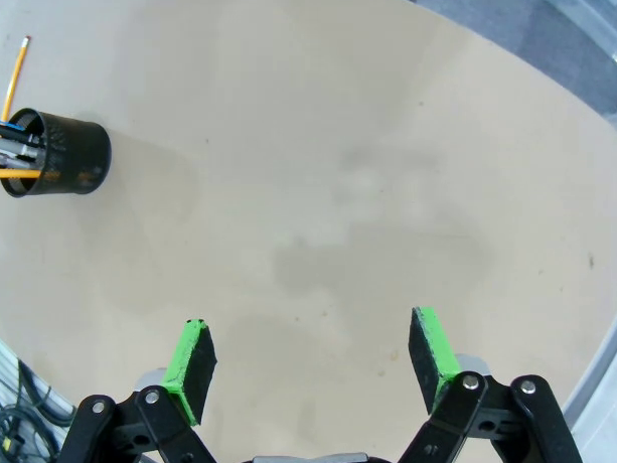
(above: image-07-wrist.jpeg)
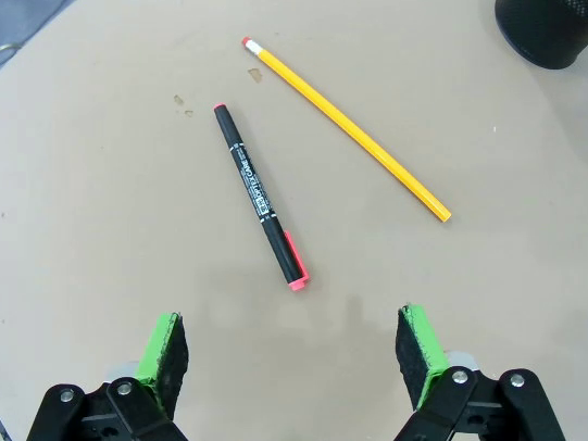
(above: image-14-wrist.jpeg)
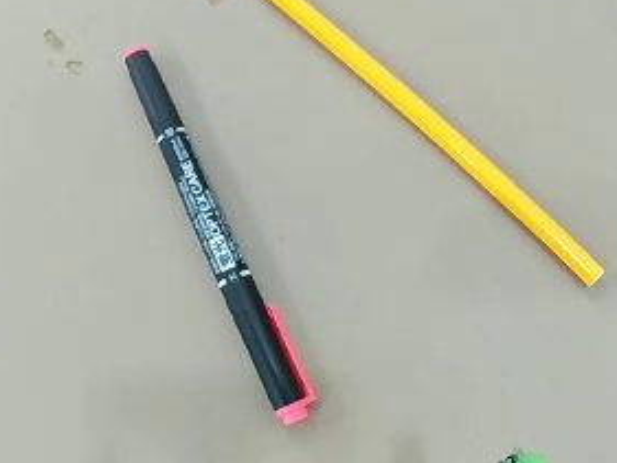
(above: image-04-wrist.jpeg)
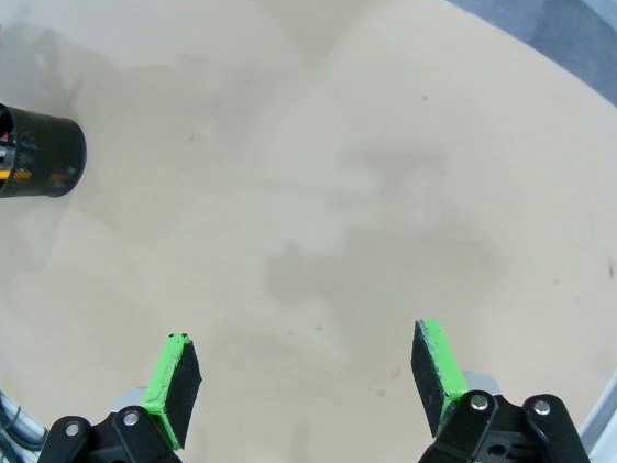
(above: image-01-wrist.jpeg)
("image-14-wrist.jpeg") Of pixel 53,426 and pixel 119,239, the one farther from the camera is pixel 119,239.
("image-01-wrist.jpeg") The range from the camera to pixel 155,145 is 332 mm.
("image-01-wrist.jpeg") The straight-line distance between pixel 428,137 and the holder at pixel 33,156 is 323 mm.
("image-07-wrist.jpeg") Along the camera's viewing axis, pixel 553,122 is 290 mm out.
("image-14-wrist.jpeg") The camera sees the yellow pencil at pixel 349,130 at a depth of 248 mm.
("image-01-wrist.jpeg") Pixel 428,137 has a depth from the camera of 311 mm.
